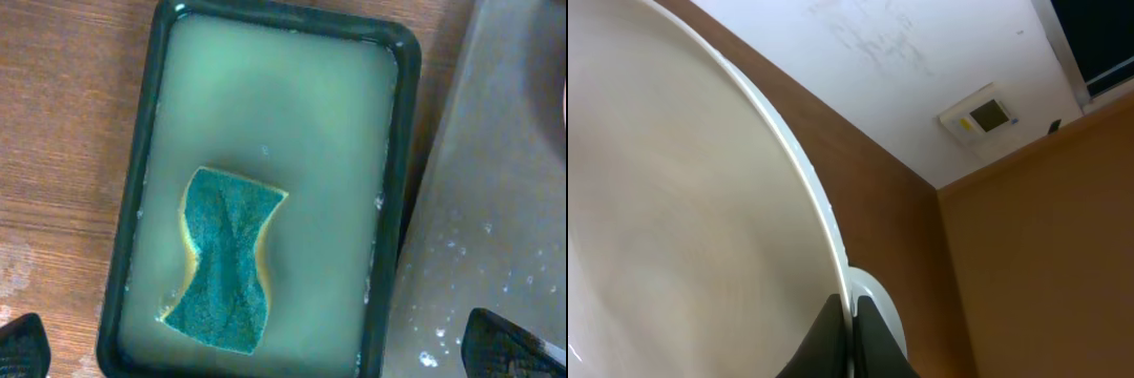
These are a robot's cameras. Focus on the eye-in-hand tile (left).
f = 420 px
left or right the blue-green sponge located at <225, 261>: Left.
fingertips to the blue-green sponge located at <225, 261> along approach axis: 164 mm.
